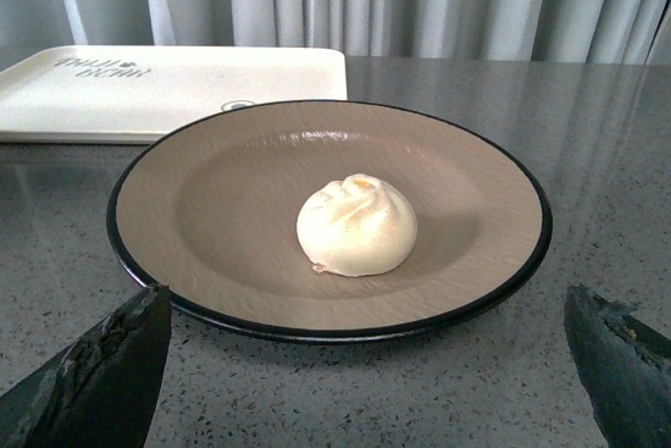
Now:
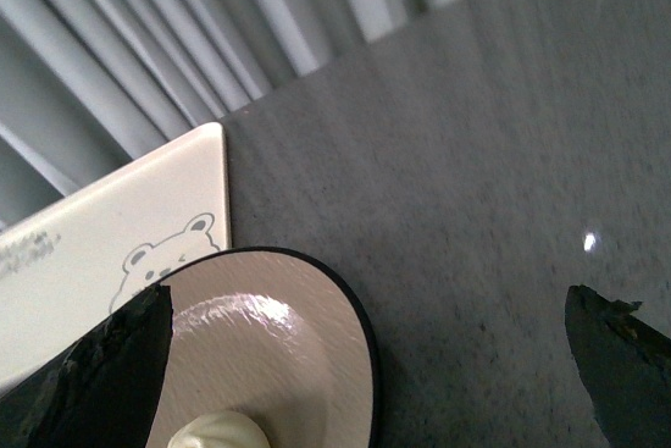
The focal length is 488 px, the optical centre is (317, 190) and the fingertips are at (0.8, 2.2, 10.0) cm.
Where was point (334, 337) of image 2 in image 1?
[491, 180]
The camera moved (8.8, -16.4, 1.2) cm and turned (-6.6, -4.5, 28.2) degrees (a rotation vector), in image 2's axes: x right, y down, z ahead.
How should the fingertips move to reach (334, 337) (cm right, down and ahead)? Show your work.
In image 1: (491, 180)
Lens distortion: small
Without the rotation = (491, 180) rotated by (6.6, 4.5, -28.2) degrees = (497, 29)
Disparity in y = 29 − 337 = -308 px
Pixels from centre = 29 − 190 = -161 px
Depth = (focal length × move down − pixels from centre × move ahead) ÷ disparity = (488 × (-16.4) − (-161) × 1.2) ÷ (-308) = (-8003.2 − (-193.2)) ÷ (-308) = -7810 ÷ (-308) = 25.4 cm
Right of the camera = (x − centre x) × depth ÷ focal length = (334 − 317) × 25.4 ÷ 488 = 0.9 cm
Down from the camera = (y − centre y) × depth ÷ focal length = (337 − 190) × 25.4 ÷ 488 = 7.7 cm
Offset = (right, down, depth) − fingertips = (0.9, 7.7, 25.4) − (0.8, 2.2, 10.0) = (0.1, 5.5, 15.4) cm
Is that point where the fingertips would close? no
